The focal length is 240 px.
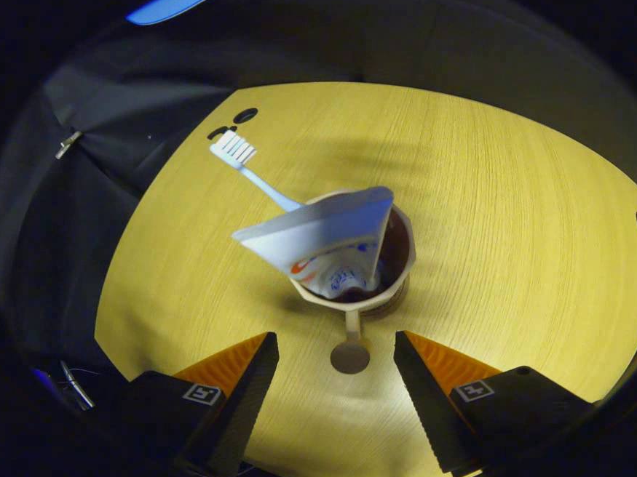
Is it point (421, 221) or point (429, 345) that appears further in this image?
point (421, 221)

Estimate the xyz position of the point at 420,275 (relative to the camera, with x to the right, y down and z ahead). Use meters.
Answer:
(0.104, 0.044, 0.223)

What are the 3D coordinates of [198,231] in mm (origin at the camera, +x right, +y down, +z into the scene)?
(-176, -11, 313)

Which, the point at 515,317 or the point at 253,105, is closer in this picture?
the point at 515,317

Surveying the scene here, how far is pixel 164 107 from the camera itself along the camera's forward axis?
0.441m

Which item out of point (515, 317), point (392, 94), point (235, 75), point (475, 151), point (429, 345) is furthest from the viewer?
point (235, 75)

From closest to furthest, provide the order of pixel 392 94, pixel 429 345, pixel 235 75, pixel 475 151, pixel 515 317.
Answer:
1. pixel 429 345
2. pixel 515 317
3. pixel 475 151
4. pixel 392 94
5. pixel 235 75

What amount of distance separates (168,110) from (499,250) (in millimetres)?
793

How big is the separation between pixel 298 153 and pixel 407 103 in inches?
8.32

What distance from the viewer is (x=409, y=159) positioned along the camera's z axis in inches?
10.83

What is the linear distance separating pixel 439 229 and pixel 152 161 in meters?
0.846

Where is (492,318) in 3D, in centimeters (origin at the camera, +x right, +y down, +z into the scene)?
(18.0, 9.6, 18.2)

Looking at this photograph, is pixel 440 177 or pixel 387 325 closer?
pixel 387 325

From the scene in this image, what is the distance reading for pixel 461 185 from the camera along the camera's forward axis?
0.243 metres

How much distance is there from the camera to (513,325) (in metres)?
0.170

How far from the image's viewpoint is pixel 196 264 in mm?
293

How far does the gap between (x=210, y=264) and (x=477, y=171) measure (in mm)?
379

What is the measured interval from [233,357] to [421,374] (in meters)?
0.101

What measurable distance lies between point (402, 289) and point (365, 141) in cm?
23.3

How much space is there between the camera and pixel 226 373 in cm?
9.3

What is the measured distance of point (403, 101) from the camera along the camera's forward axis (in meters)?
0.317

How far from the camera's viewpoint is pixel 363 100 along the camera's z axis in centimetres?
34.0

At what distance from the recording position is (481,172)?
240mm
